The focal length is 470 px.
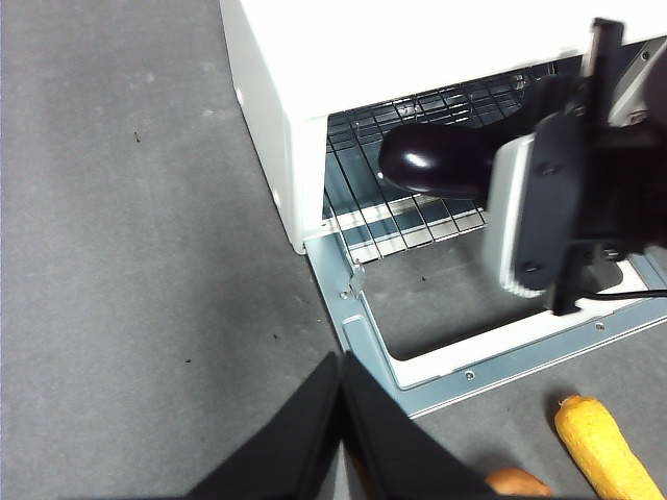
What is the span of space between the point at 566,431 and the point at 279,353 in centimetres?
23.5

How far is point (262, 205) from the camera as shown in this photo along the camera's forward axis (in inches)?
18.69

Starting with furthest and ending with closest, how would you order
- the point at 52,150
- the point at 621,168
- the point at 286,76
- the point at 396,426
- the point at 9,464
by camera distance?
the point at 52,150 → the point at 9,464 → the point at 286,76 → the point at 621,168 → the point at 396,426

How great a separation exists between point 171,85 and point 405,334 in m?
0.382

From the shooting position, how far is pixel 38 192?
0.464 metres

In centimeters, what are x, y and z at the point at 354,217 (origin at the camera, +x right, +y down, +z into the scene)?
(1.2, -2.9, 41.1)

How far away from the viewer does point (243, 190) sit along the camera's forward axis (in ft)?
1.579

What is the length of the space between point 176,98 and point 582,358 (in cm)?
49.1

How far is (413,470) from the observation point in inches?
2.72

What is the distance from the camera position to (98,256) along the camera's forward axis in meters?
0.437

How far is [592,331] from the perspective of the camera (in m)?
0.382

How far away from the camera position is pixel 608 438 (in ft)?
1.158

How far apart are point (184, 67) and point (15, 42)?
0.673 feet

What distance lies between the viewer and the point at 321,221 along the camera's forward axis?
394mm

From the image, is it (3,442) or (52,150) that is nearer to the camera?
(3,442)

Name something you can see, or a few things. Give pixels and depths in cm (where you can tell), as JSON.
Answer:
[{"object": "eggplant", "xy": [433, 161]}, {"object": "grey table", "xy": [126, 260], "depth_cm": 43.7}, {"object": "oven", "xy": [417, 43], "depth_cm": 28.8}]

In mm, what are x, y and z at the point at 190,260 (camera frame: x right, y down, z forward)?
(-141, 10, 441)

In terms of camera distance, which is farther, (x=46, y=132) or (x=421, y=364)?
(x=46, y=132)
